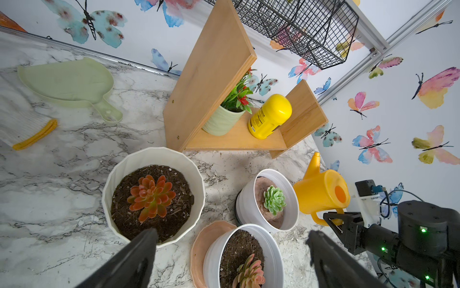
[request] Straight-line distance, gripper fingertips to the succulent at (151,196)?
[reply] Around 19.3 cm, I'd say.
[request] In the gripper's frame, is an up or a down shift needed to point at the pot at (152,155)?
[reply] It's down.
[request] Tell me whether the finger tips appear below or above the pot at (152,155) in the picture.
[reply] The finger tips appear below the pot at (152,155) in the picture.
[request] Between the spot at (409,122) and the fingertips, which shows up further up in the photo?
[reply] The spot at (409,122) is further up in the photo.
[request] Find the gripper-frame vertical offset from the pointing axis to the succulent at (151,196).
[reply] You'd move 8.4 cm down.
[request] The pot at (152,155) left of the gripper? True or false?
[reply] True
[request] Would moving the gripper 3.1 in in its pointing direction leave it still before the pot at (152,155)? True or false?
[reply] True
